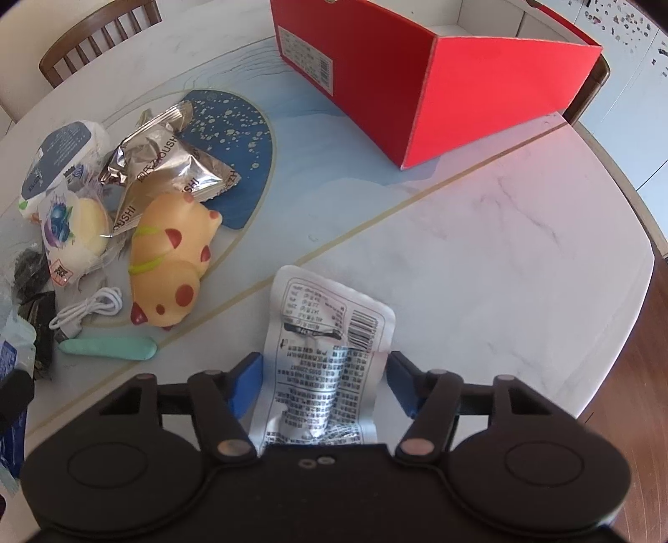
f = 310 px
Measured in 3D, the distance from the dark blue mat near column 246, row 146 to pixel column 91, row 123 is 166 mm.
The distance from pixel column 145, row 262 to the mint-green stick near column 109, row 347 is 78 mm.
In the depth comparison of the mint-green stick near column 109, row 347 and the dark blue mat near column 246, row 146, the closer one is the mint-green stick.
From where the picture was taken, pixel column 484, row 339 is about 168 mm away.
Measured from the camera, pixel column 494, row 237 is 190 mm away.
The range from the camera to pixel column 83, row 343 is 168 mm.
